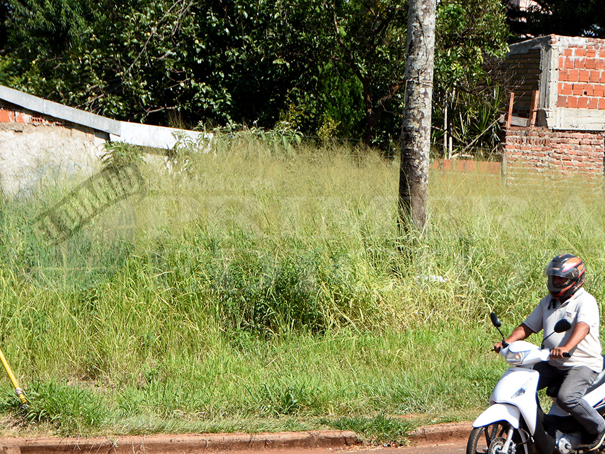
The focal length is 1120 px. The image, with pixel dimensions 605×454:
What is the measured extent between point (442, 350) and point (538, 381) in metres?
3.49

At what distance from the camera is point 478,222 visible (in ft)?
46.7

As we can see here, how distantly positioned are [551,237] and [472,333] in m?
3.55

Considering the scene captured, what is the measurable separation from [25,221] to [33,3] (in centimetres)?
2347

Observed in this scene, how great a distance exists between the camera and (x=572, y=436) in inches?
286

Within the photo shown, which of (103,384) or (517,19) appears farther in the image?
(517,19)

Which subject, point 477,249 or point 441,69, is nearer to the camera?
point 477,249

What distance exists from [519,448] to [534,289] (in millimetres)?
6186

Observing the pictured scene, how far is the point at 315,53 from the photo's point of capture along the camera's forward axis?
25.9m

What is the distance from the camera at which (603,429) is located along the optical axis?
23.4 feet

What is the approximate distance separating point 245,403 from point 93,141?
10174 mm

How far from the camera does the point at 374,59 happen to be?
2512 centimetres

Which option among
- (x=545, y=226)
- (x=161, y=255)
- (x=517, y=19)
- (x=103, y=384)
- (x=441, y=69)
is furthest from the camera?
(x=517, y=19)

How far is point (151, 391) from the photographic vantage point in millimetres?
9024

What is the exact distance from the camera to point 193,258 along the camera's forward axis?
1202 cm

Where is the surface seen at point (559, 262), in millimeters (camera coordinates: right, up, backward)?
(1685, -230, -7319)

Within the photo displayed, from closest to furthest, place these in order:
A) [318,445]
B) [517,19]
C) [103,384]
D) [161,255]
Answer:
[318,445], [103,384], [161,255], [517,19]

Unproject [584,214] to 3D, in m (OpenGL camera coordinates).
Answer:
(4.16, 0.19, -16.47)

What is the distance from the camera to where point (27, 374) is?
31.8ft

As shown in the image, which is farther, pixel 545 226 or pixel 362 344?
pixel 545 226

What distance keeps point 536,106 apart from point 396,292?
1387 cm

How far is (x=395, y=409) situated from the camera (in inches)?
349

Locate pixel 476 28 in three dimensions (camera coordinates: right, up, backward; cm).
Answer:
(393, 448, -2515)
